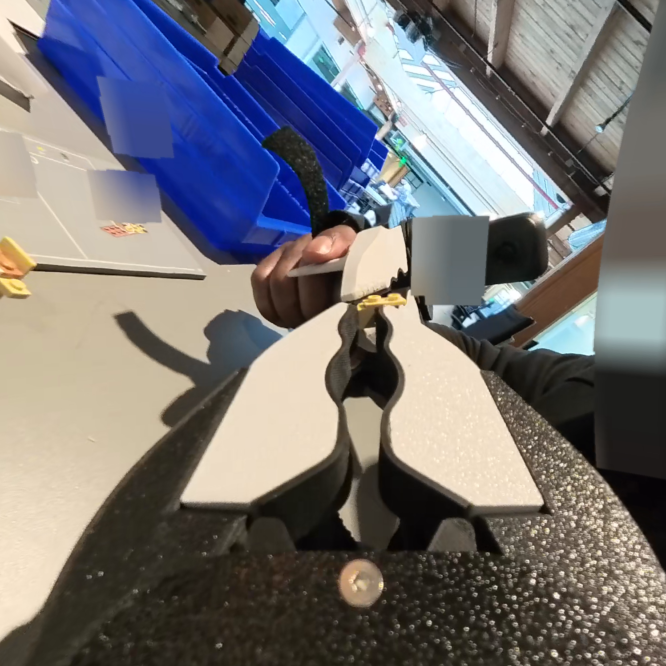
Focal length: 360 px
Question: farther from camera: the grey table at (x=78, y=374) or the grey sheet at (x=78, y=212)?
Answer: grey sheet

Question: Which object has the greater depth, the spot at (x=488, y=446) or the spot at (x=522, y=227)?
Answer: spot at (x=522, y=227)

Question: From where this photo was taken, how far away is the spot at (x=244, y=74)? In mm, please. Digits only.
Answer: 695

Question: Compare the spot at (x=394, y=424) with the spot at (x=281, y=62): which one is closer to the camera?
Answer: spot at (x=394, y=424)

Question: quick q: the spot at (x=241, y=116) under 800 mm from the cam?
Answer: Yes

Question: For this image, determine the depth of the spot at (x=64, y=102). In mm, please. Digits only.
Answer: 351

